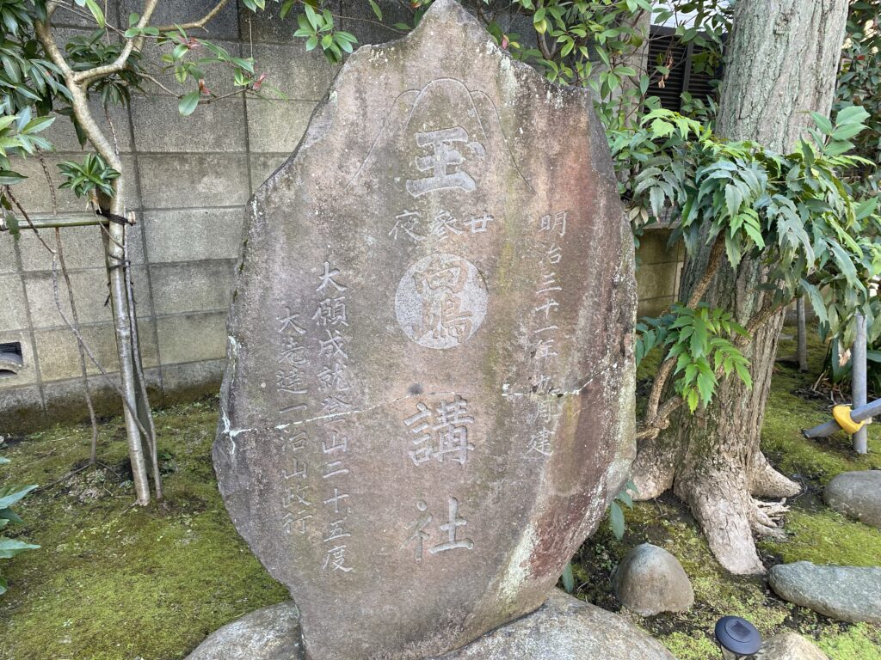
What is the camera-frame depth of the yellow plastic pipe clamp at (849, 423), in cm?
402.3
